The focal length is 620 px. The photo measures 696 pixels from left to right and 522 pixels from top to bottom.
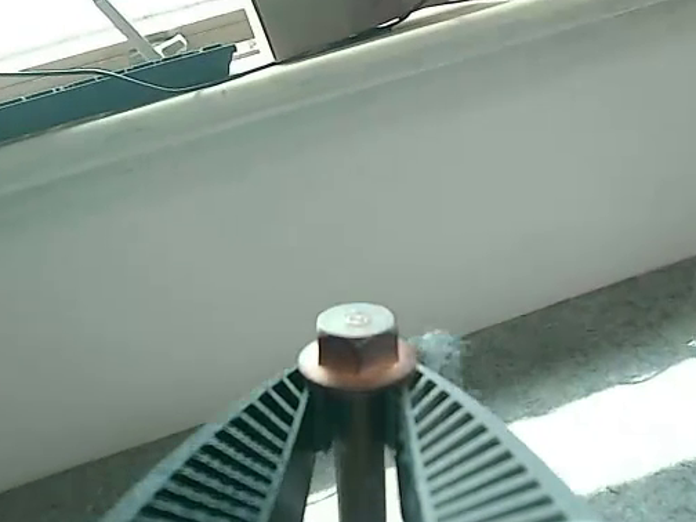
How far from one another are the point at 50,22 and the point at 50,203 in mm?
346

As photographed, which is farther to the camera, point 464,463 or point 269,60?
point 269,60

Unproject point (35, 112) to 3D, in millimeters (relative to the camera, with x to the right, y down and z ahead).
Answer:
(-216, -102, 441)

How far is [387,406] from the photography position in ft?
0.38

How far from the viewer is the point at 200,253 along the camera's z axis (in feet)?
1.65

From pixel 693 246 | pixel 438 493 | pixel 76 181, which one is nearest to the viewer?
pixel 438 493

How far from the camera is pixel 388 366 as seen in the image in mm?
118

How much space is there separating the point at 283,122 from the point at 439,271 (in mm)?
183

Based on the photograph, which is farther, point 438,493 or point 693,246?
point 693,246

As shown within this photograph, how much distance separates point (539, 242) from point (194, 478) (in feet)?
1.62

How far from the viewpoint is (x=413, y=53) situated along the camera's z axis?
446mm

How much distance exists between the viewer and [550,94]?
50.3 cm

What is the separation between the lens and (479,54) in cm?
45.7

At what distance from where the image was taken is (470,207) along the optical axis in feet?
1.73

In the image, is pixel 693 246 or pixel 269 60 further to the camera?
pixel 693 246

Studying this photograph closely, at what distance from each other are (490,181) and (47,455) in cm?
43.7

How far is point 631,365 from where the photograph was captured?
0.48 metres

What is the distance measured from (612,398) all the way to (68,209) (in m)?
0.42

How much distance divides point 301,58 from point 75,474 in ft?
1.31

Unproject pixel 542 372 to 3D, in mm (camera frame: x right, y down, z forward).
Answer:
(158, 91, 503)

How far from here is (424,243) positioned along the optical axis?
0.53m

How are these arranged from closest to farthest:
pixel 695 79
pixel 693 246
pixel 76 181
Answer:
pixel 76 181 → pixel 695 79 → pixel 693 246

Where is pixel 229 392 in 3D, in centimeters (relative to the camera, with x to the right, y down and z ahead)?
(-10.2, 11.4, 54.2)
